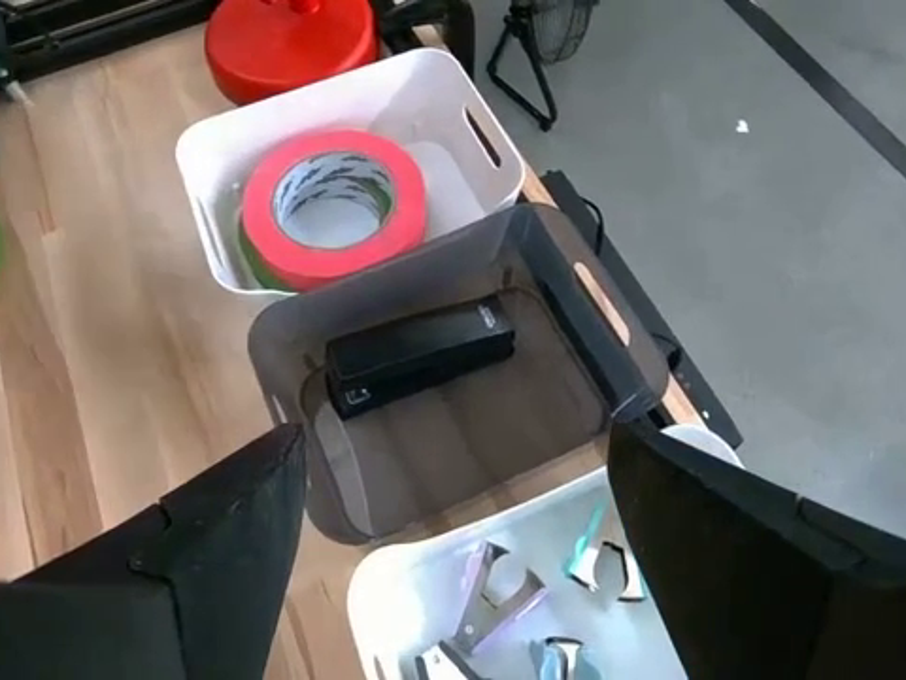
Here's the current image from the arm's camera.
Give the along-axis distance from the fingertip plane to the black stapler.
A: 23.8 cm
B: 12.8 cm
A
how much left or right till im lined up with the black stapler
0.6 cm left
